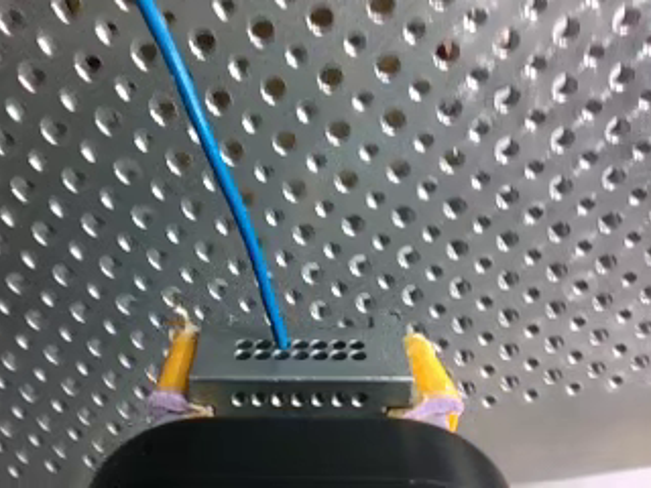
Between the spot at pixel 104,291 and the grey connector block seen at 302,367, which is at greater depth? the spot at pixel 104,291
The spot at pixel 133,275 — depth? about 25.0 cm
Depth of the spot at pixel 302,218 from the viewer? about 24.1 cm
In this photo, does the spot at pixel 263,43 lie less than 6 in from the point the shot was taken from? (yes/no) no
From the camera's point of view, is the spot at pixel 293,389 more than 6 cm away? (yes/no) yes
